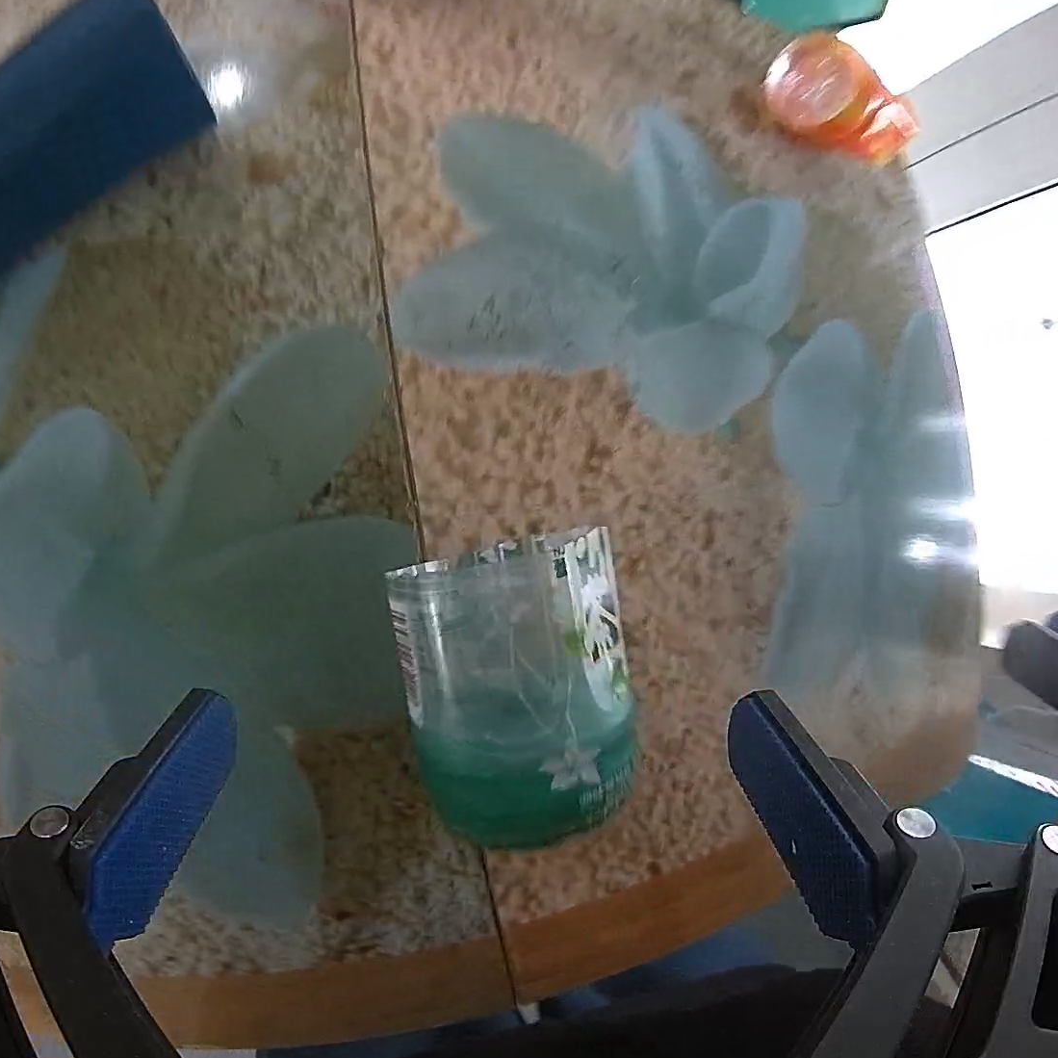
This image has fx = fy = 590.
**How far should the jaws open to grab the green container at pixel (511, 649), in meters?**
Somewhere near 0.055m.

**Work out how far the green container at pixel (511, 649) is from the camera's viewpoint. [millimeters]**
Somewhere near 132mm.

